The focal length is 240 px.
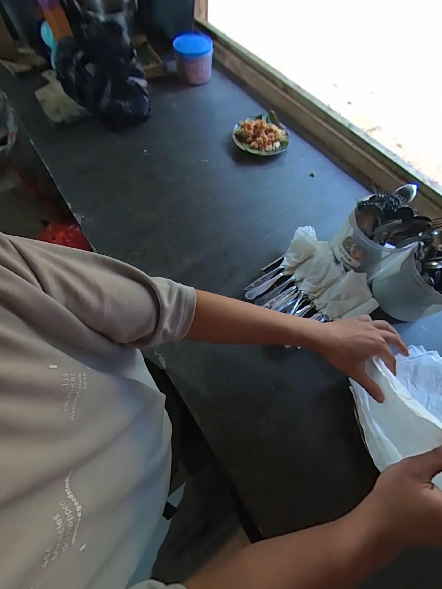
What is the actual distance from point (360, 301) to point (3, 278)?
0.589 meters

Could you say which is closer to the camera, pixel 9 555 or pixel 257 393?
pixel 9 555

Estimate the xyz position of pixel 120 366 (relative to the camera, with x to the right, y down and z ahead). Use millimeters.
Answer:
(-151, 109, 367)

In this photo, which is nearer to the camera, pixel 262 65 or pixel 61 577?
pixel 61 577

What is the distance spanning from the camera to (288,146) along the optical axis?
780mm

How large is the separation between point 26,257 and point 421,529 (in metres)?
0.455

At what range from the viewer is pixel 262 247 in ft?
2.082

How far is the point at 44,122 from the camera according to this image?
844mm

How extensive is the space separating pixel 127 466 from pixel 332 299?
0.484 metres

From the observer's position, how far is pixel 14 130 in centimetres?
132.8

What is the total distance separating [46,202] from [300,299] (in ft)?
5.537

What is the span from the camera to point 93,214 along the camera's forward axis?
676 millimetres

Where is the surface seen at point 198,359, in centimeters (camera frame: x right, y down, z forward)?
(-4.7, 13.6, 50.9)

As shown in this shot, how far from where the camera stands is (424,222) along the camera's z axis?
45.9 cm

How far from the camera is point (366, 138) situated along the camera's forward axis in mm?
728

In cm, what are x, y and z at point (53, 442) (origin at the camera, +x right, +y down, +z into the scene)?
(-14.5, 12.8, 21.1)

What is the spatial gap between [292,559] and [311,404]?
250mm

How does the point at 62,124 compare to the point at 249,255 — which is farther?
the point at 62,124

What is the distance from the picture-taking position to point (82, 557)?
21.4 centimetres

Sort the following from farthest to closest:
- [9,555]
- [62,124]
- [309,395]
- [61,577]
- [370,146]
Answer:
[62,124] > [370,146] > [309,395] > [61,577] > [9,555]

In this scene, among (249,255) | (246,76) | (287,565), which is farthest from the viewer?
(246,76)

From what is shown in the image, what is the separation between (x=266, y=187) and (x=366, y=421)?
639 millimetres

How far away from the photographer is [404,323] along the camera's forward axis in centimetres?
56.0
